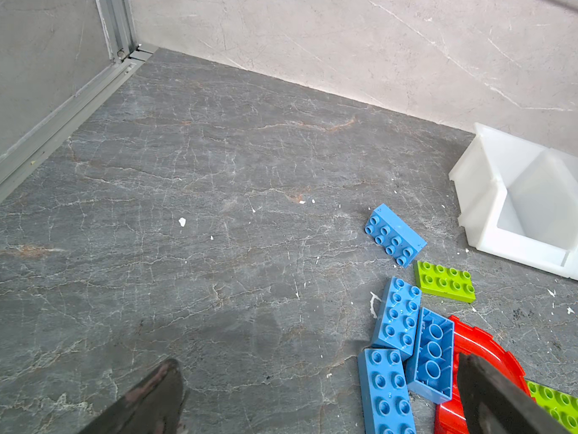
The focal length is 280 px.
Which way could the blue brick located at [384, 390] slide in the image and risk hitting the lime green studded plastic brick located at [564, 406], left or right?
Right.
In image pixels, stepping by dx = x of the lime green studded plastic brick located at [564, 406] minus x of the blue brick located at [384, 390] moves you which way, left or right?
Right.
